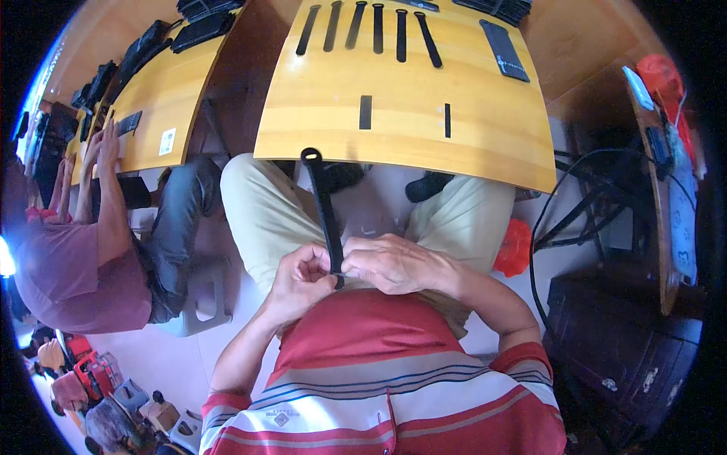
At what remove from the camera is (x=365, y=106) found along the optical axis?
14.15 inches

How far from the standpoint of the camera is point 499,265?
34.16 inches

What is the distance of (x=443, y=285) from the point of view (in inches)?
11.93

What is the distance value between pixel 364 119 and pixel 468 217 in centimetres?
25.7

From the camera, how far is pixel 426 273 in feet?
0.97

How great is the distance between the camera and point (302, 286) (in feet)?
0.96

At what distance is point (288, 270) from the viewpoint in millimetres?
294

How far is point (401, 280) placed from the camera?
0.947 ft

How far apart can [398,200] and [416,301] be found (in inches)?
22.02

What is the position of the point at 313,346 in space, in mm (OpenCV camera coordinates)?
(-62, 158, 291)

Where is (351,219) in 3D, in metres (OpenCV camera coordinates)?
(-0.025, -0.043, 0.862)

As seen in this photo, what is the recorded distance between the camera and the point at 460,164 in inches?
14.24

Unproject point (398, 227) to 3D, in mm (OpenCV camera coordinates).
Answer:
(155, -14, 880)

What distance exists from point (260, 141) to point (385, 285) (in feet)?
1.03

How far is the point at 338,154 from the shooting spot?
0.36 m
